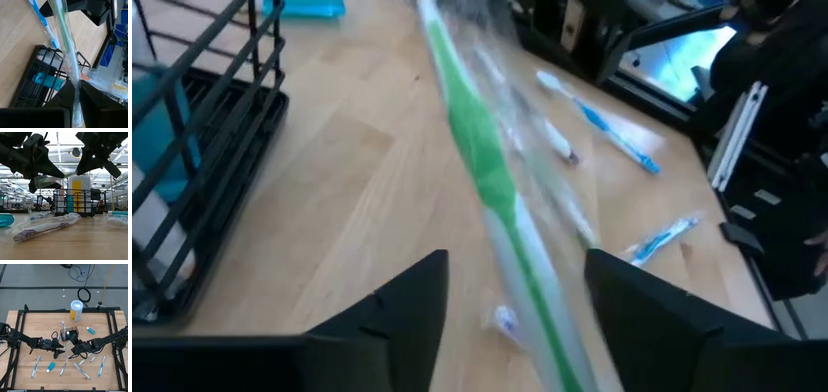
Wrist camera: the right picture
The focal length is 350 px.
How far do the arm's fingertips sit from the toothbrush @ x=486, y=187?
6.5 inches

